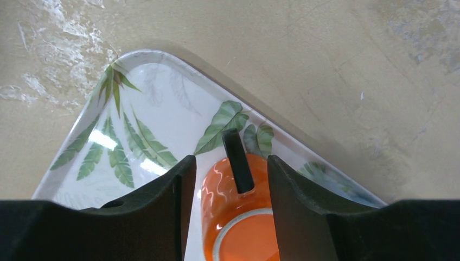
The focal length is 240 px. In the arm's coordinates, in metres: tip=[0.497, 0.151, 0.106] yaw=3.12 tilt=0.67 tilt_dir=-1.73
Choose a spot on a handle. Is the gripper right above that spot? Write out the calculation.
Handle: pixel (230, 135)
Going straight down, the gripper lands at: (228, 147)
Error right in the picture ≈ 0.003 m
Error up in the picture ≈ 0.006 m
Picture right, in the arm's axes = (cos(yaw), sin(yaw)) = (cos(3.12), sin(3.12)) = (-1.000, 0.022)
Picture up, in the arm's axes = (-sin(yaw), cos(yaw)) = (-0.022, -1.000)
Move = error right × picture right + error up × picture up = 0.003 × (-1.000, 0.022) + 0.006 × (-0.022, -1.000) = (-0.003, -0.006) m
New position = tip + move = (0.497, 0.151) + (-0.003, -0.006) = (0.494, 0.145) m
Distance to move = √((-0.003)² + (-0.006)²) = 0.007 m
Lined up (within 0.02 m)? 0.007 < 0.02, so yes
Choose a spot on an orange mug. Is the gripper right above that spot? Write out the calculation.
Orange mug: pixel (237, 214)
Going straight down, the gripper lands at: (228, 147)
Error right in the picture ≈ 0.004 m
Error up in the picture ≈ -0.040 m
Picture right, in the arm's axes = (cos(yaw), sin(yaw)) = (cos(3.12), sin(3.12)) = (-1.000, 0.022)
Picture up, in the arm's axes = (-sin(yaw), cos(yaw)) = (-0.022, -1.000)
Move = error right × picture right + error up × picture up = 0.004 × (-1.000, 0.022) + (-0.040) × (-0.022, -1.000) = (-0.003, 0.040) m
New position = tip + move = (0.497, 0.151) + (-0.003, 0.040) = (0.494, 0.191) m
Distance to move = √((-0.003)² + 0.040²) = 0.040 m
Lined up (within 0.02 m)? 0.040 ≥ 0.02, so no
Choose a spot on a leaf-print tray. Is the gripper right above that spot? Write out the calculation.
Leaf-print tray: pixel (158, 112)
Going straight down, the gripper lands at: (228, 147)
Error right in the picture ≈ -0.060 m
Error up in the picture ≈ 0.019 m
Picture right, in the arm's axes = (cos(yaw), sin(yaw)) = (cos(3.12), sin(3.12)) = (-1.000, 0.022)
Picture up, in the arm's axes = (-sin(yaw), cos(yaw)) = (-0.022, -1.000)
Move = error right × picture right + error up × picture up = -0.060 × (-1.000, 0.022) + 0.019 × (-0.022, -1.000) = (0.060, -0.020) m
New position = tip + move = (0.497, 0.151) + (0.060, -0.020) = (0.557, 0.131) m
Distance to move = √(0.060² + (-0.020)²) = 0.063 m
Lined up (within 0.02 m)? 0.063 ≥ 0.02, so no
